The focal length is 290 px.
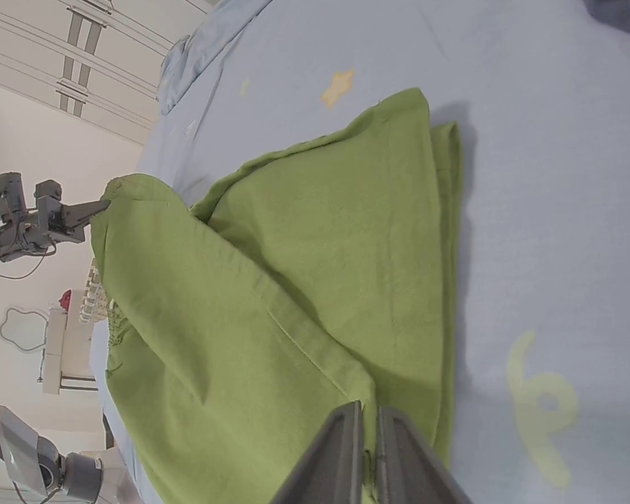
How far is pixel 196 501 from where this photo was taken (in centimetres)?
16.3

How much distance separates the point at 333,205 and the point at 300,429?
10.3 centimetres

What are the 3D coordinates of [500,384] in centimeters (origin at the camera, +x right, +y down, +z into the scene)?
(6.1, 4.5, 8.0)

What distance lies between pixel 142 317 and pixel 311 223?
17.3 centimetres

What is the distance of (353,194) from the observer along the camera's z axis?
132 mm

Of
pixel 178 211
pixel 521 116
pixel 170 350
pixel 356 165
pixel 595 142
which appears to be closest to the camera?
pixel 595 142

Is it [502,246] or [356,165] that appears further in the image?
[356,165]

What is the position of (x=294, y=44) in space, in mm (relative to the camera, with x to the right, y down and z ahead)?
(-30, -236, 299)

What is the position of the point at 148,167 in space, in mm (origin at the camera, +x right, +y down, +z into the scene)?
(-506, -252, 829)

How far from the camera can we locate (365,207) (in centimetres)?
12.4

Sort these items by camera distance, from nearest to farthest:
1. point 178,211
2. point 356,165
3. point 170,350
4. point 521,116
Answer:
point 521,116
point 356,165
point 170,350
point 178,211

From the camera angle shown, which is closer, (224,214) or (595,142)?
(595,142)

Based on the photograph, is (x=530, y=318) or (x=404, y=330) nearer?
(x=530, y=318)

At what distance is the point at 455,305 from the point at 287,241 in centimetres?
8.9

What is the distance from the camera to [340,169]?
0.14 meters

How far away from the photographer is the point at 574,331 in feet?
0.22

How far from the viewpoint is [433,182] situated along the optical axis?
108mm

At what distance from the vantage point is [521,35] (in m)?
0.10

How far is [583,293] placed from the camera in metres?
0.07

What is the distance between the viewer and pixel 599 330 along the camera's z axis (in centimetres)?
6.2

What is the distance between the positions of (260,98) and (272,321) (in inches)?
10.45

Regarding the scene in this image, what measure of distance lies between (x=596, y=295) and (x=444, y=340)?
5.4 centimetres

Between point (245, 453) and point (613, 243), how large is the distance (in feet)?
0.66
